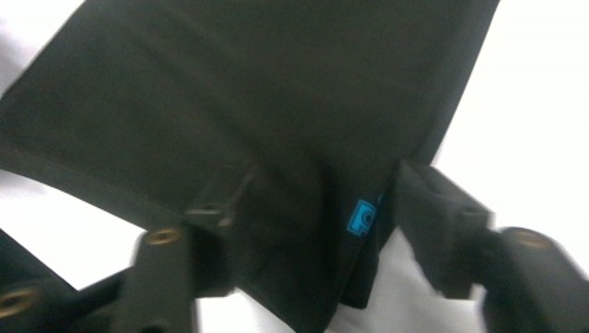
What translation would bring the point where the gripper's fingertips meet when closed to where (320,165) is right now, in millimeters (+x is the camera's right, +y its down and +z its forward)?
(1, -7, 6)

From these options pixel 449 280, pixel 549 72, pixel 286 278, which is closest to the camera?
pixel 449 280

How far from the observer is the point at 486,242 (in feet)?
0.22

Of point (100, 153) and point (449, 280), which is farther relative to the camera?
point (100, 153)

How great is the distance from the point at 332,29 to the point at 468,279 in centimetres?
12.1

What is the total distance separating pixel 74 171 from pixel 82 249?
1.45 inches

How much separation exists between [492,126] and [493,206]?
3.6 centimetres

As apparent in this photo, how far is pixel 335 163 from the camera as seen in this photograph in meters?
0.12

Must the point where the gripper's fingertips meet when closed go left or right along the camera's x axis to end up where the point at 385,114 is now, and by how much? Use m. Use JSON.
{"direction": "right", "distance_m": 0.028}

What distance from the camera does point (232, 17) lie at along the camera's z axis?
0.16m

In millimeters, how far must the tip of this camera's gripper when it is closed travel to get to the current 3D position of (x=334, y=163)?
11

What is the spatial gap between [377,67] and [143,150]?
11.3cm

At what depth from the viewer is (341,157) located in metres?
0.12

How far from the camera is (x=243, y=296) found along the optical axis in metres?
0.10

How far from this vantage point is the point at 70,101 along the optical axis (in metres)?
0.16

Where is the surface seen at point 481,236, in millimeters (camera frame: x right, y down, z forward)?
(42, 16, 67)

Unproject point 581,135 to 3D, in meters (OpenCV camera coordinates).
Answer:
(0.121, -0.013, 0.126)

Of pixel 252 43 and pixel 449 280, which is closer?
pixel 449 280

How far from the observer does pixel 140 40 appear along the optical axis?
6.53 inches

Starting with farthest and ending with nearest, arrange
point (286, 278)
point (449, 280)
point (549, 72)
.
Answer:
point (549, 72), point (286, 278), point (449, 280)

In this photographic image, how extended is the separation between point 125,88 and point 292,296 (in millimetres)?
136

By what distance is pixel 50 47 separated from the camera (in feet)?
0.57

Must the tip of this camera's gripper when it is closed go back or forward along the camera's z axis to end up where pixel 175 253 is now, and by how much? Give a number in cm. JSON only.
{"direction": "back", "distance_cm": 4.9}

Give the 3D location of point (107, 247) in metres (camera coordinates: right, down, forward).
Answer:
(-0.085, 0.037, 0.138)

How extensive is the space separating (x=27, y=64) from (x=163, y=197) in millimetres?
143

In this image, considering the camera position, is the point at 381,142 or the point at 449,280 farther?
the point at 381,142

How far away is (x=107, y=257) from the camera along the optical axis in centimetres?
13.6
